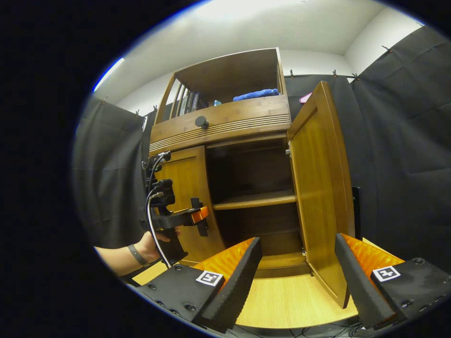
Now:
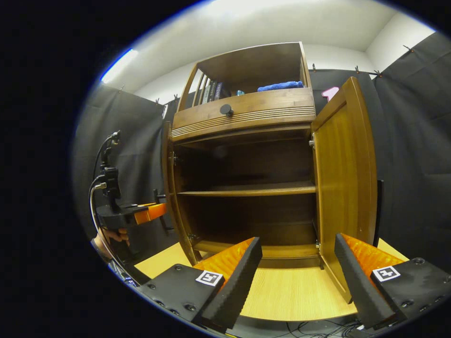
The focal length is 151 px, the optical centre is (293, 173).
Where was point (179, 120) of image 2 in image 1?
[156, 134]
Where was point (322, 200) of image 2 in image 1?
[302, 208]
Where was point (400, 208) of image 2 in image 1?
[385, 208]
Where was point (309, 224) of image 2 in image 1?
[294, 233]
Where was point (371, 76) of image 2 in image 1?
[349, 79]
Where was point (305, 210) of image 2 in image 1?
[289, 219]
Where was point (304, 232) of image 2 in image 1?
[290, 241]
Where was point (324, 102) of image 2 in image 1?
[299, 109]
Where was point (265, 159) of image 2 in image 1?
[244, 169]
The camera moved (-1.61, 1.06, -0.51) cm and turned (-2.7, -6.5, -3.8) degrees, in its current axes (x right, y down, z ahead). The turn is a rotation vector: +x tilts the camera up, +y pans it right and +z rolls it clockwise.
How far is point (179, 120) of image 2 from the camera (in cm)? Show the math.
Match in image 1: (156, 134)
Lens distortion: too large to triangulate
Depth by eye ~ 43.9 cm
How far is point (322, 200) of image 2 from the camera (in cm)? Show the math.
Match in image 1: (302, 208)
Lens distortion: too large to triangulate
Depth by eye ~ 43.4 cm
